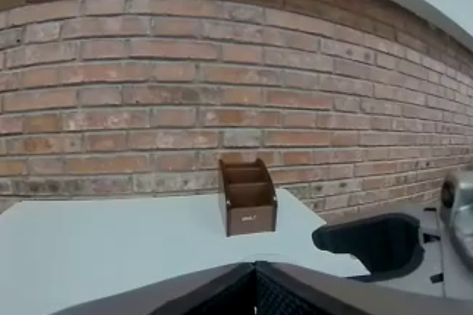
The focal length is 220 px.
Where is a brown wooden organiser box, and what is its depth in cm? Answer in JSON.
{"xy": [245, 185], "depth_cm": 44.8}
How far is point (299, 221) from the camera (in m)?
0.475
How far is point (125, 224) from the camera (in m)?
0.422
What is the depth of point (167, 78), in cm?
51.6
